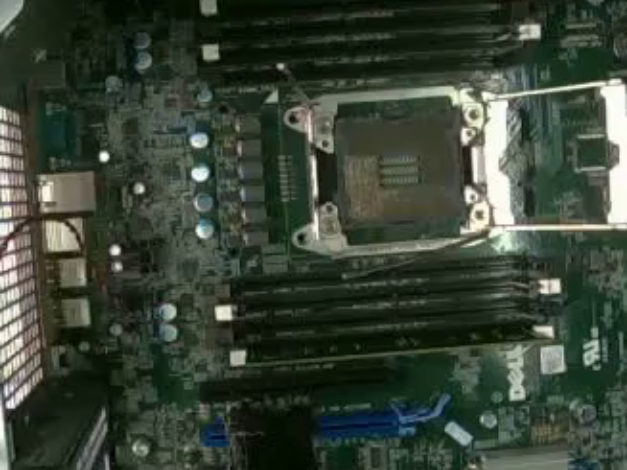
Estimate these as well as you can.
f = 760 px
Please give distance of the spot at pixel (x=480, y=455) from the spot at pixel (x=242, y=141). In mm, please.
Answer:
My estimate is 186 mm.
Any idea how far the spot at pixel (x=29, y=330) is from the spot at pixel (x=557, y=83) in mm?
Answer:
Roughly 262 mm.
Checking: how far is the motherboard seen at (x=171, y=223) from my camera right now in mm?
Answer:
346 mm or so.
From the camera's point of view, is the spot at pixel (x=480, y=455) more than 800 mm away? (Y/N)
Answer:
N
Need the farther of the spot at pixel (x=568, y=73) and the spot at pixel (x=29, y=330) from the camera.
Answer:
The farther one is the spot at pixel (x=568, y=73).
